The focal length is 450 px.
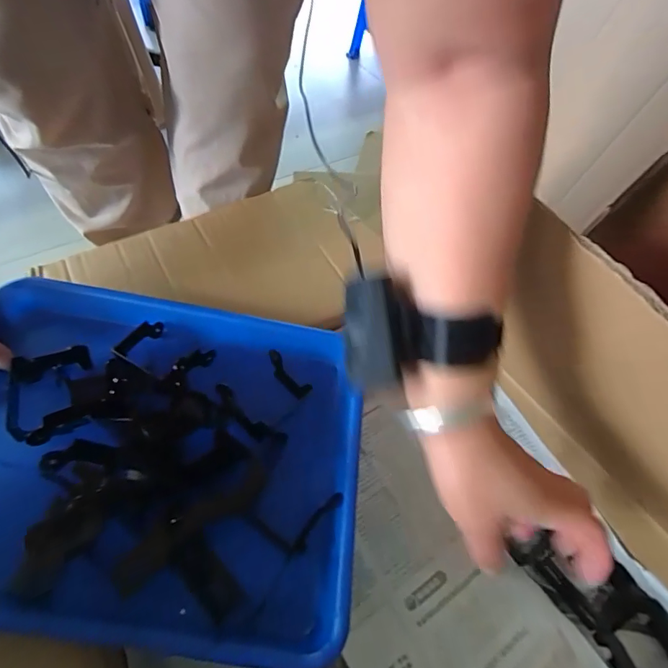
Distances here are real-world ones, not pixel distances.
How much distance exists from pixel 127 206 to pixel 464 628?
0.619m

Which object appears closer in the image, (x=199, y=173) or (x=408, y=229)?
(x=408, y=229)

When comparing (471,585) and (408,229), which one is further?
(471,585)

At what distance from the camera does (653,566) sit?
0.414m

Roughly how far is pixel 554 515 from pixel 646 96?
33.1 cm

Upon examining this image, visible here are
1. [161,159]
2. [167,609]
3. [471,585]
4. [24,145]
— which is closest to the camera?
[167,609]

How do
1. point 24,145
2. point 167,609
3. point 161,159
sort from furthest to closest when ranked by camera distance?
point 161,159, point 24,145, point 167,609

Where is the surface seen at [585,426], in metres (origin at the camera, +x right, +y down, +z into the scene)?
(0.202, 0.073, 0.384)

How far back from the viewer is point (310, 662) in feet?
1.019

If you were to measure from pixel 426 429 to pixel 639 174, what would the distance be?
0.267 metres

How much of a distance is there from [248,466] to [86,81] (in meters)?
0.413

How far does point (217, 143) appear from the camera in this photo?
0.481m

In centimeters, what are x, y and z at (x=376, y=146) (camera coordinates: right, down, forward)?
(8.1, -36.3, 85.1)

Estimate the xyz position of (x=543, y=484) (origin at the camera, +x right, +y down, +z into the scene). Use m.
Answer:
(0.120, 0.085, 0.276)

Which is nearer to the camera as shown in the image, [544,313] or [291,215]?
[544,313]

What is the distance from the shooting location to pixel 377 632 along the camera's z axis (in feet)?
1.304

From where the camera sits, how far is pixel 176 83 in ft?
1.488

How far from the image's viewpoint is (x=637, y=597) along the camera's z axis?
444 mm

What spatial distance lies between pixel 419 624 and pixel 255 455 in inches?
8.01

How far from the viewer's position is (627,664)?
0.398m

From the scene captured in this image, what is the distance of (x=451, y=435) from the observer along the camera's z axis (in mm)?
285

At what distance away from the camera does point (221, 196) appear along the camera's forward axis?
0.553 m

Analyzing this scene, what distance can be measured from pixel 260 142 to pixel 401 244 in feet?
0.981
